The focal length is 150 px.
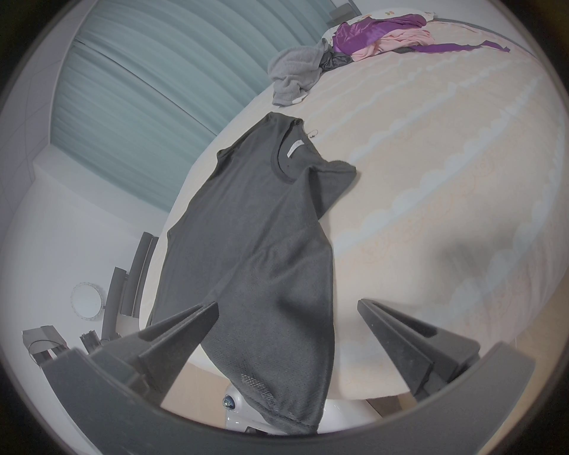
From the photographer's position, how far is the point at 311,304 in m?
0.106

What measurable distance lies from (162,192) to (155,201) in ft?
0.967

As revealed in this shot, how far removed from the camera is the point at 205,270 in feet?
0.760

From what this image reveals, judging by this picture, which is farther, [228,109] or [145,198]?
[145,198]

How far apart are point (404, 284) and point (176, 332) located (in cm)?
12.5

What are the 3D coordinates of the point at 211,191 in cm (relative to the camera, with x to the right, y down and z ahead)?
(-19.4, -9.6, 38.1)

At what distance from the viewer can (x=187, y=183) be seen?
2.966ft

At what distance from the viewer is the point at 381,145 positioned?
0.126 metres

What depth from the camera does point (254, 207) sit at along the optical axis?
21.1 centimetres

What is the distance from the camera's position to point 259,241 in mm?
165

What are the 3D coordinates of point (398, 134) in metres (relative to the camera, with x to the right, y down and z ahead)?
(0.115, -0.093, 0.118)

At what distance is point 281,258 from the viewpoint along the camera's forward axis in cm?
13.6

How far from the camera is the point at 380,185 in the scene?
0.114m

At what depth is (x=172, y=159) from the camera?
152.5 cm

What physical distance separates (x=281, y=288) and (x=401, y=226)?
10.3cm

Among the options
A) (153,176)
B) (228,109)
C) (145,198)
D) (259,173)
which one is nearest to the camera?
(259,173)

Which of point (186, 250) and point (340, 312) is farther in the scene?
point (186, 250)

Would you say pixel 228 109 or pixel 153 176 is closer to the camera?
pixel 228 109

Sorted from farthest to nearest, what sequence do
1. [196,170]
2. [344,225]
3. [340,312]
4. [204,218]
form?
[196,170] > [204,218] > [344,225] > [340,312]

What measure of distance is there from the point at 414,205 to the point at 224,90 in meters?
1.695

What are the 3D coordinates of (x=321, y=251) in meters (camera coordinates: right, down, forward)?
(0.030, 0.020, 0.121)

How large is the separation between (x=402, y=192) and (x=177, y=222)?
66.0cm

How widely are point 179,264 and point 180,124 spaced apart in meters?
1.672
